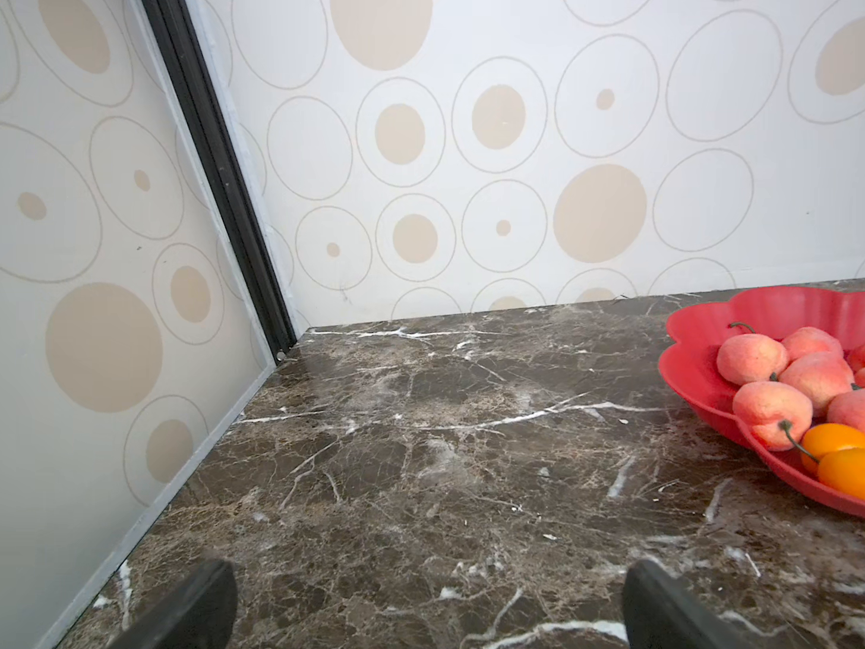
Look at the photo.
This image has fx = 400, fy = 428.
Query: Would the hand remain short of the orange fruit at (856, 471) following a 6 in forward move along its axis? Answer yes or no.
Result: No.
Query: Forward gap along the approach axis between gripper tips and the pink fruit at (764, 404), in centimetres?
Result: About 15.0 cm.
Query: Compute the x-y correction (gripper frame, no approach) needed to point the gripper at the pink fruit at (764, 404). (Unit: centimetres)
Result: 21.4 cm to the right, then 5.4 cm down.
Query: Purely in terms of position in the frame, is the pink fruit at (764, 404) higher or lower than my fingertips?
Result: Higher.
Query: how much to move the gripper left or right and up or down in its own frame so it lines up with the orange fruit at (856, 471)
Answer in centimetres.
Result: 22.0 cm to the right, then 5.5 cm down.
